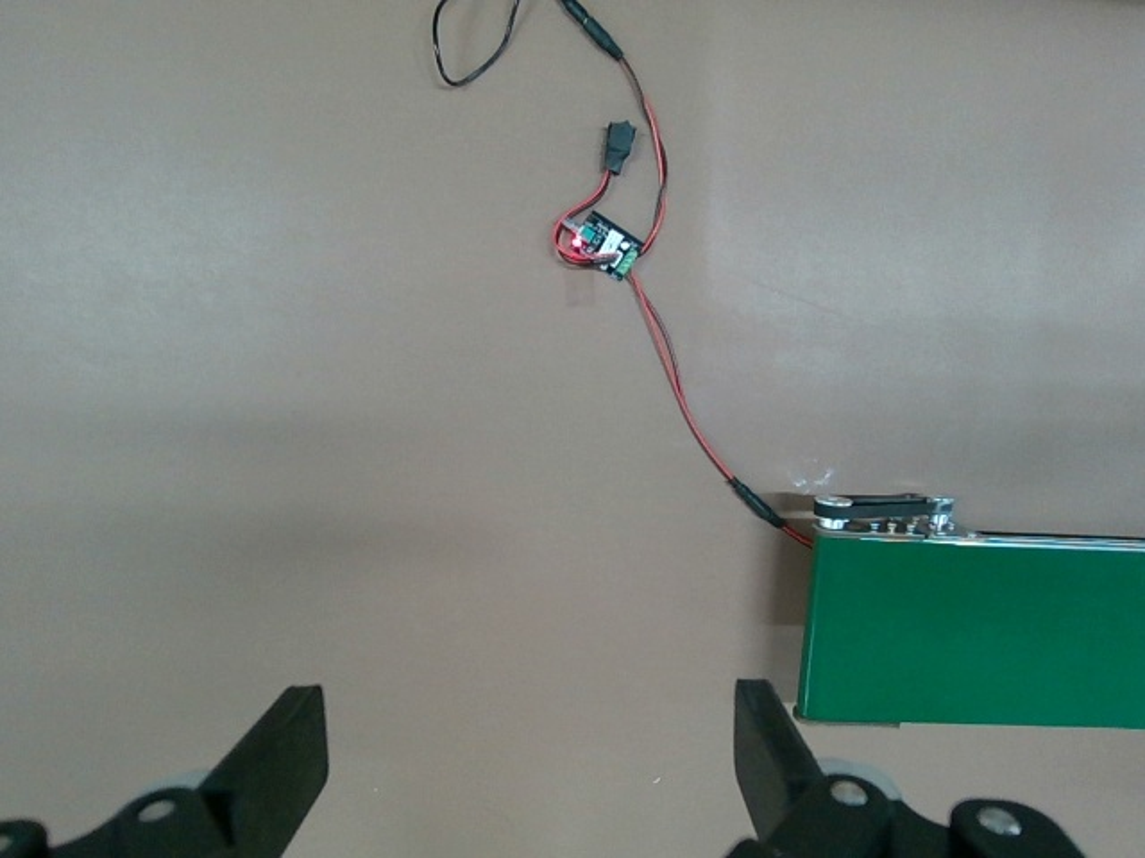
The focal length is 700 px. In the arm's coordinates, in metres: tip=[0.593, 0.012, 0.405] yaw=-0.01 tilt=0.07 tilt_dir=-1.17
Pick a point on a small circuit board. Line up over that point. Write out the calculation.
Small circuit board: pixel (602, 236)
Spot straight below the gripper: (551, 437)
Gap right in the image ≈ 0.043 m
Gap up in the image ≈ 0.158 m
Image right, in the arm's axes = (cos(yaw), sin(yaw)) = (cos(-0.01), sin(-0.01)) = (1.000, -0.010)
Image up, in the arm's axes = (-sin(yaw), cos(yaw)) = (0.010, 1.000)
Move = gap right × image right + gap up × image up = 0.043 × (1.000, -0.010) + 0.158 × (0.010, 1.000) = (0.045, 0.158) m
Target = tip + move = (0.593, 0.012) + (0.045, 0.158) = (0.638, 0.170) m
Length of the move = √(0.045² + 0.158²) = 0.164 m
Lined up before moving (within 0.02 m)? 0.164 ≥ 0.02, so no
